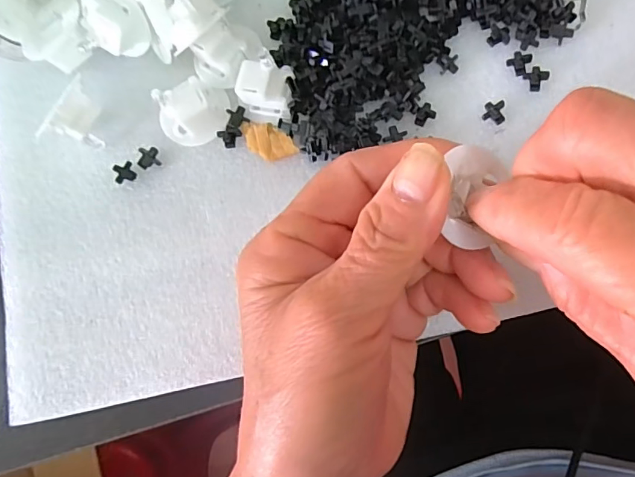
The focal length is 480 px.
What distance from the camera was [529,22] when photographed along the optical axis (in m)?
0.20

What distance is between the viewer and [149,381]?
21.9 centimetres

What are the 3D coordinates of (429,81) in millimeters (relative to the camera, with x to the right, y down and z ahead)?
(52, -71, 215)

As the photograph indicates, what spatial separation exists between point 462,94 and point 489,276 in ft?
0.34

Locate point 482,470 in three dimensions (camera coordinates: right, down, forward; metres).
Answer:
(0.109, 0.152, 0.296)

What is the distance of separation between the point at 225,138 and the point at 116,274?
0.08 metres

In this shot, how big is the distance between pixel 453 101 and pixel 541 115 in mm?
40

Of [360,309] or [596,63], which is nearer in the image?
[360,309]

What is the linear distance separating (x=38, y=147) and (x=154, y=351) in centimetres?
11.5

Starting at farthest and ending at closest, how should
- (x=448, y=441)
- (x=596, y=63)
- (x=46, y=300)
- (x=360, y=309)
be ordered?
(x=448, y=441), (x=46, y=300), (x=596, y=63), (x=360, y=309)

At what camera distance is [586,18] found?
0.20 meters

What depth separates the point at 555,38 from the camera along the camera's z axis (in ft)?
0.67

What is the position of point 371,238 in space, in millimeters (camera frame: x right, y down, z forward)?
(16, 0, 137)

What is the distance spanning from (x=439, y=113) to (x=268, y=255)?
0.358 feet

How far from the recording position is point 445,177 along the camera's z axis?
0.449 feet

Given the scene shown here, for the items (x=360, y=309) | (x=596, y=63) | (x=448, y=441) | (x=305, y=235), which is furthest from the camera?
(x=448, y=441)

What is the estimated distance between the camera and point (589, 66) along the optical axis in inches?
7.82

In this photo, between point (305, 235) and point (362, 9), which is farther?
point (362, 9)

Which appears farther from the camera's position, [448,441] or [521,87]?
[448,441]

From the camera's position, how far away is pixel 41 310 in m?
0.24

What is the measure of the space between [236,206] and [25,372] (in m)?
0.12

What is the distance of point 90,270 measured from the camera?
23.6 centimetres

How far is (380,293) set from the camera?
135 millimetres
